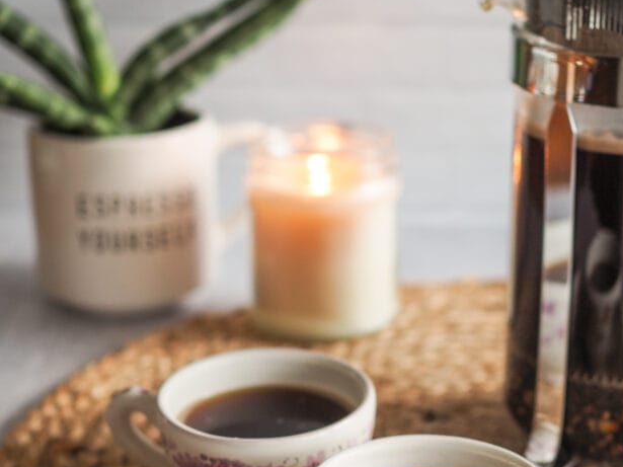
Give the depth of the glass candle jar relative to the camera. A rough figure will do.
Approximately 82 centimetres.

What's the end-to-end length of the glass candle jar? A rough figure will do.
around 10 centimetres

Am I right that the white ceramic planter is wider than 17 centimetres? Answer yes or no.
no

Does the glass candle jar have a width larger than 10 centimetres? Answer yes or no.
no

